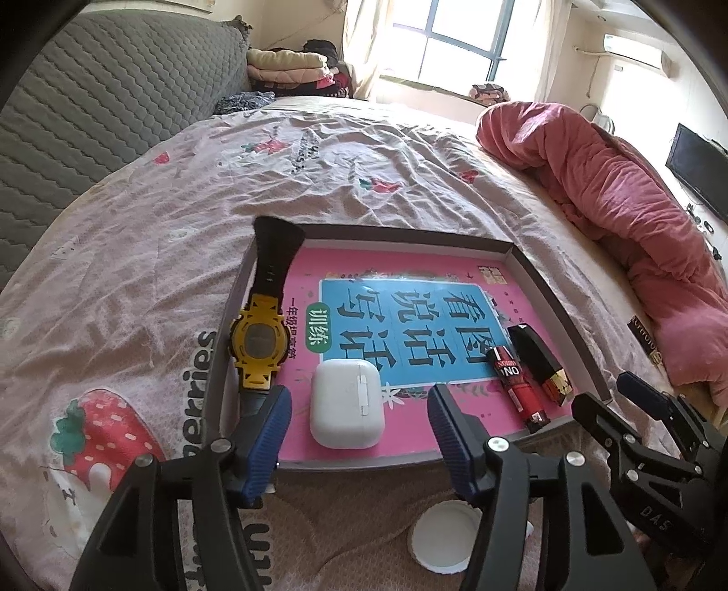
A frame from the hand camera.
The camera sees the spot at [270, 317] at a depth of 180 mm.
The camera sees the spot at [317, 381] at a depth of 168 mm.
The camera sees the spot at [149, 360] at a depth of 178 mm.
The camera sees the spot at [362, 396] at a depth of 163 mm.
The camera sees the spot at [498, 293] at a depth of 283 mm.
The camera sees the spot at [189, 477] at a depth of 62 mm.
